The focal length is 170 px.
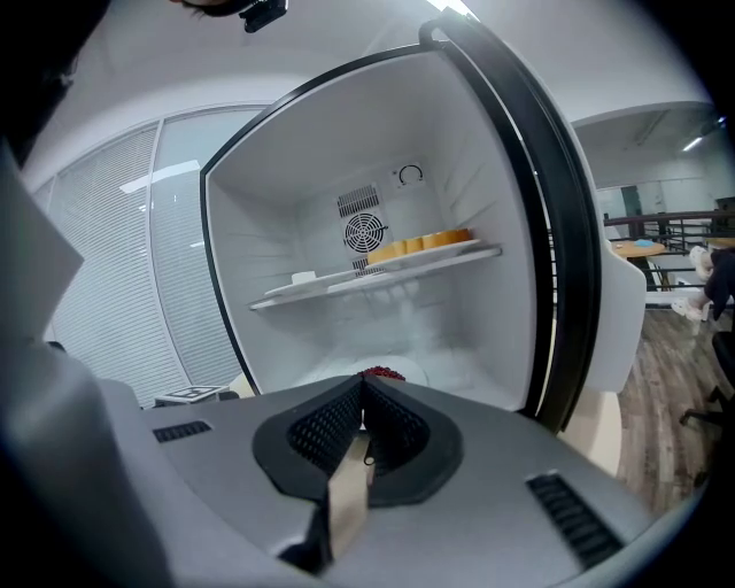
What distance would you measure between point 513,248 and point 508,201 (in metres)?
0.04

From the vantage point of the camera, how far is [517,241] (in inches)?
4.77

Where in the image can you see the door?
[620,334]

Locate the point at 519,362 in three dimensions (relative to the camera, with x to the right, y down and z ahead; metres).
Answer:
(0.163, 0.074, 0.142)

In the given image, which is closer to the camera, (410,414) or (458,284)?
(410,414)

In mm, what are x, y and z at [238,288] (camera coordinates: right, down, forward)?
(-205, -7, 242)

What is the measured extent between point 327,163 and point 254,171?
0.13 m

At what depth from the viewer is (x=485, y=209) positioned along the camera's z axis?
159mm

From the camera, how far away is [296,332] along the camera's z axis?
0.35m

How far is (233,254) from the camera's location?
0.793 ft

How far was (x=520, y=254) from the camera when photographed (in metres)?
0.12

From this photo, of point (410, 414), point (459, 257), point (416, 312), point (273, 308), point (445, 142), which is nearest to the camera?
point (410, 414)

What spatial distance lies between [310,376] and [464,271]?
0.36 metres

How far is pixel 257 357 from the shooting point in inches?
9.90

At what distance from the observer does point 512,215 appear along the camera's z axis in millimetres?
117

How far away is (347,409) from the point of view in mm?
87

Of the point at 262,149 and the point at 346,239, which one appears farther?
the point at 346,239

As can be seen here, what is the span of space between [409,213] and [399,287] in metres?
0.15

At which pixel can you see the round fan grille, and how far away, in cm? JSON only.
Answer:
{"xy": [364, 233], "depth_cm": 34.4}
